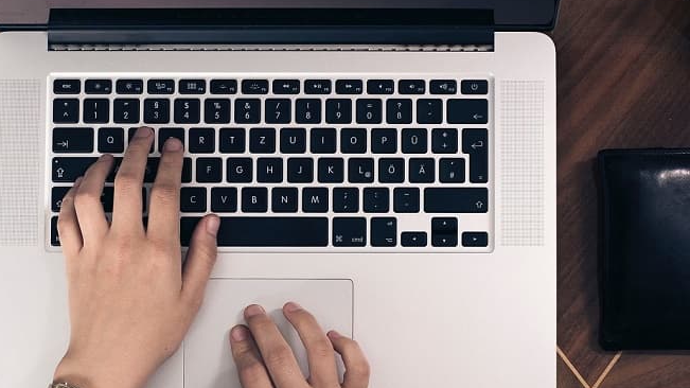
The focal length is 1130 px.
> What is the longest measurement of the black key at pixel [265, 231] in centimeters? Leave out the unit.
9.0
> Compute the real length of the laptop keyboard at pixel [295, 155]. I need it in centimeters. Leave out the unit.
26.9
